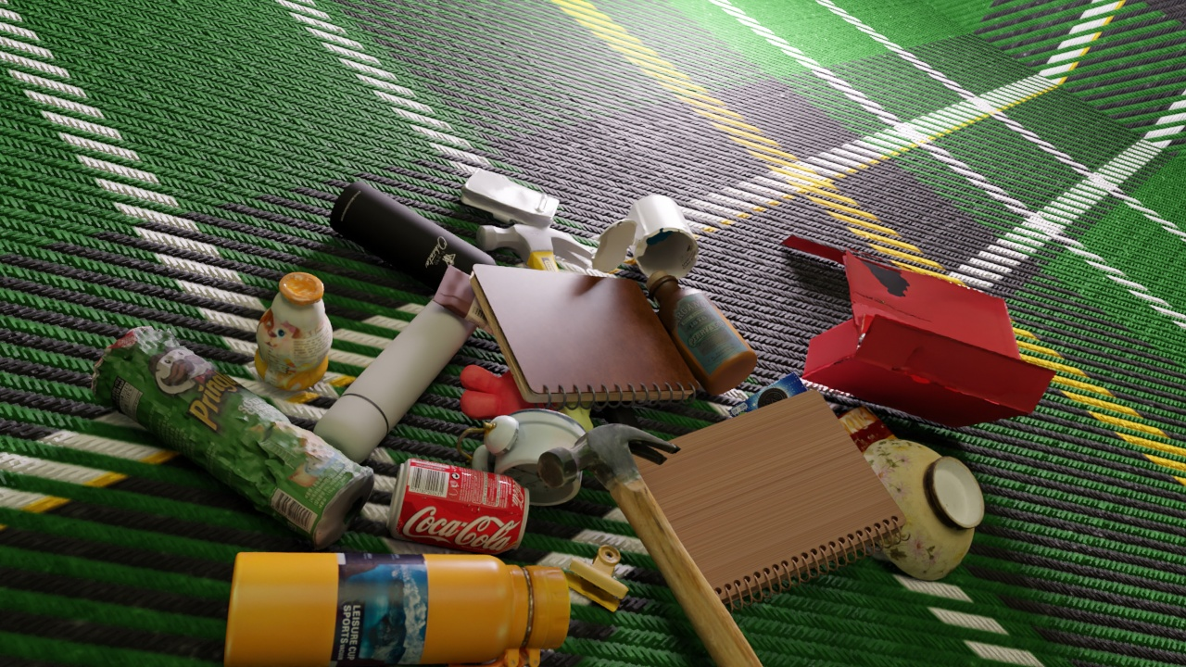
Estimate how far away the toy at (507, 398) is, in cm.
80.3
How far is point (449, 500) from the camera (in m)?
0.654
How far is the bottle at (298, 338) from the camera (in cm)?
73.3
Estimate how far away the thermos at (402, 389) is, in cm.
77.7
